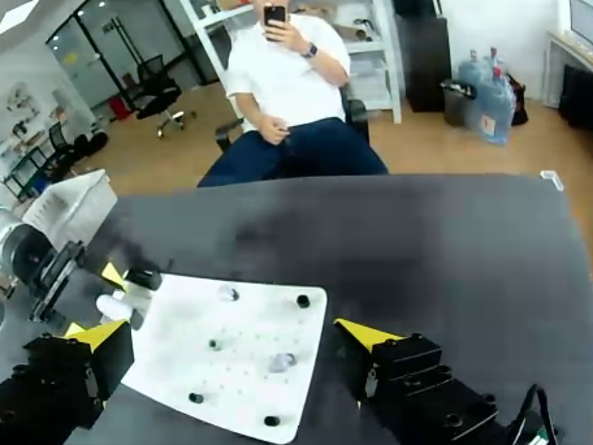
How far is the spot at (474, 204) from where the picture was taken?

0.31 meters

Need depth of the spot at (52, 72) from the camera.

2.94 meters

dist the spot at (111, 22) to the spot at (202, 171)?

3.40 meters

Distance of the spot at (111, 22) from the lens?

2.65 meters

